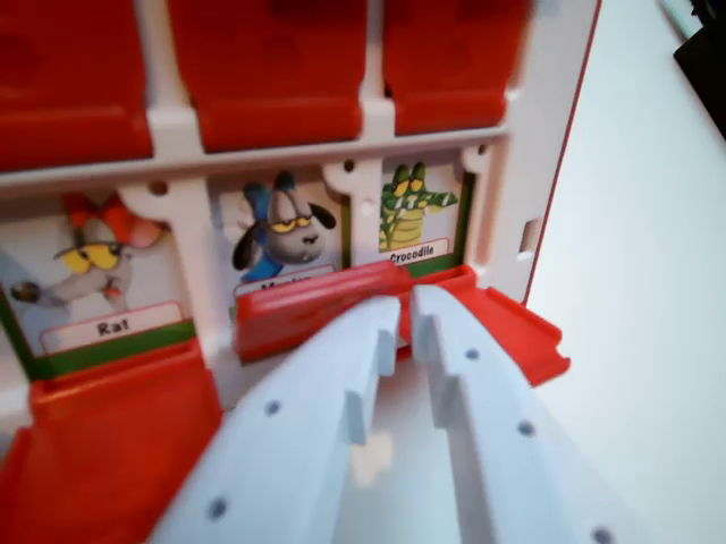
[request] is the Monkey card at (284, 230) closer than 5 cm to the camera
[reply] No
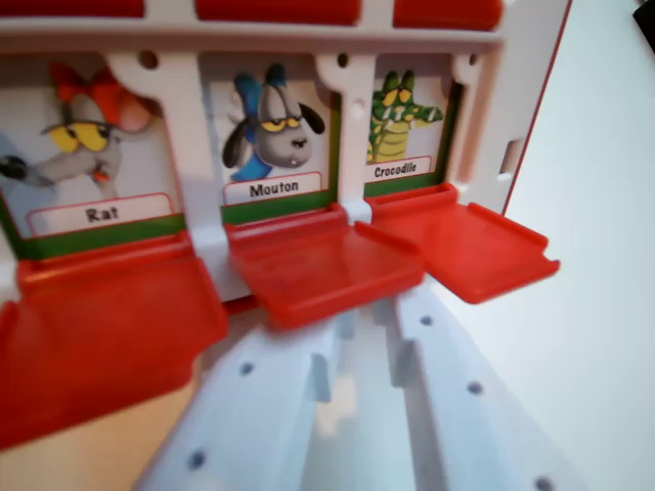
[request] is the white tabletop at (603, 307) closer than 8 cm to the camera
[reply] No
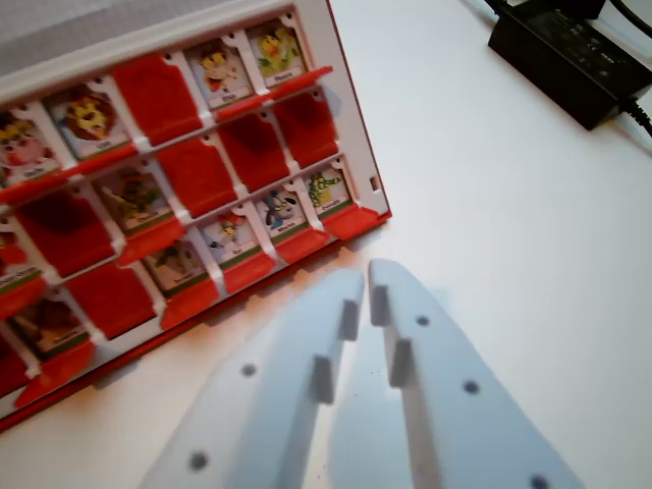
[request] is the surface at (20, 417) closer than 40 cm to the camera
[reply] Yes
